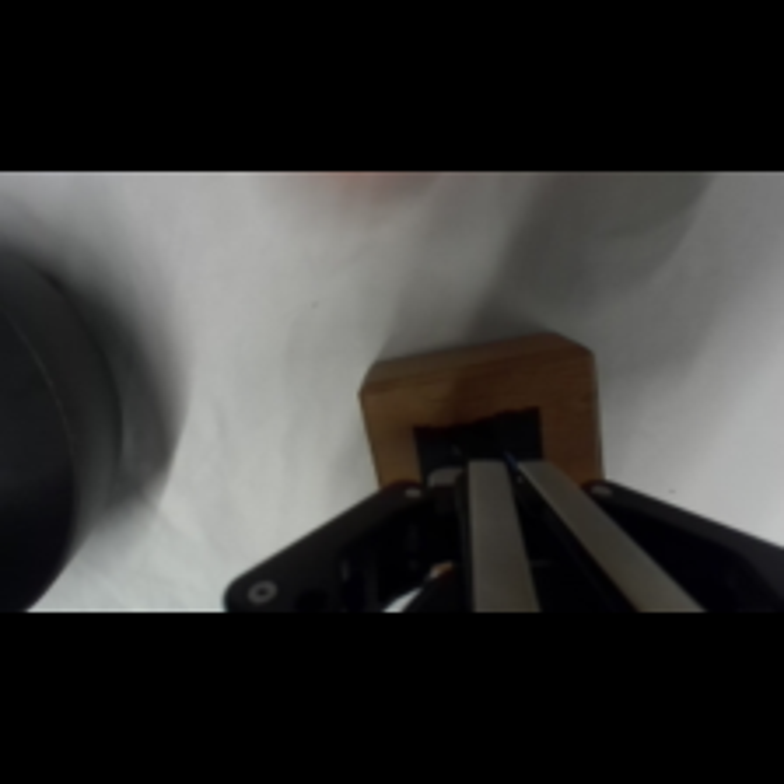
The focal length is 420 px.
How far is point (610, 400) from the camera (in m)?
0.186
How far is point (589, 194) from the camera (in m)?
0.164
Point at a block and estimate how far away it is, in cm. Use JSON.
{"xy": [481, 393], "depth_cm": 14.4}
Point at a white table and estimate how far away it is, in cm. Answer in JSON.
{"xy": [316, 281], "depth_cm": 17.7}
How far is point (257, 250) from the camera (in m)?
0.175
